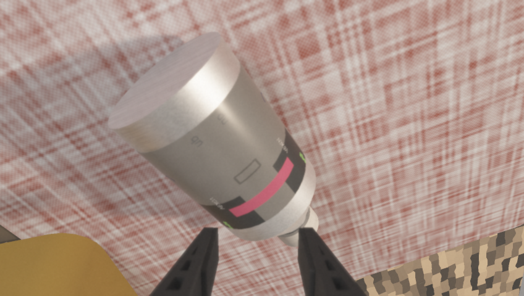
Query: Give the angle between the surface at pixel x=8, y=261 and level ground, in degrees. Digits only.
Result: 90
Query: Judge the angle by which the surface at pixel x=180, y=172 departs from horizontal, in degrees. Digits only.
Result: 25
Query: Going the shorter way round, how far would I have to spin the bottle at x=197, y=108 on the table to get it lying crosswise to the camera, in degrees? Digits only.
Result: 58
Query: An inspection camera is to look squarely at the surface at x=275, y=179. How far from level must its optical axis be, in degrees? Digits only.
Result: 58
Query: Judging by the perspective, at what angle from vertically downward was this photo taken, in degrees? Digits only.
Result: 37
